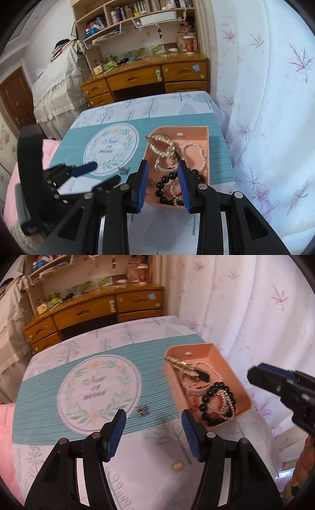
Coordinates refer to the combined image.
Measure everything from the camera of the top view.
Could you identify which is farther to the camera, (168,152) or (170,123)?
(170,123)

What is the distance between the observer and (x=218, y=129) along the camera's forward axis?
0.338 meters

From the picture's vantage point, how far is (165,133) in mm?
316

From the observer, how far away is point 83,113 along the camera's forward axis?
1.987 feet

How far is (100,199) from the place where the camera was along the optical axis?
6.4cm

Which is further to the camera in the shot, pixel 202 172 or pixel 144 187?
pixel 202 172

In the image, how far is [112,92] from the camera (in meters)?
1.006

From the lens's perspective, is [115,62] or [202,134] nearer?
[202,134]

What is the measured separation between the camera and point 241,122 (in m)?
0.401

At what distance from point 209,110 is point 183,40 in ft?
3.325

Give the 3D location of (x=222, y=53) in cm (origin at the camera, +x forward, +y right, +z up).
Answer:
(42.3, 28.2, 38.4)

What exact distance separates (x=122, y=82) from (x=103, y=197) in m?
1.037

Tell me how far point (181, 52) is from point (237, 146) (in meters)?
0.989

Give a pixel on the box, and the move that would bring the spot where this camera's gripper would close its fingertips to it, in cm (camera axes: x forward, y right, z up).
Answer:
(206,137), offset (15.4, 10.9, 2.9)

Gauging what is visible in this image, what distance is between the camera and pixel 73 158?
0.373m

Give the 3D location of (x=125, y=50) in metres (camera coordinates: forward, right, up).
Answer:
(1.151, -0.438, 1.022)

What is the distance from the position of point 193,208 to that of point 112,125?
45.2cm

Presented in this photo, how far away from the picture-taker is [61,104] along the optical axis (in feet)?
3.397
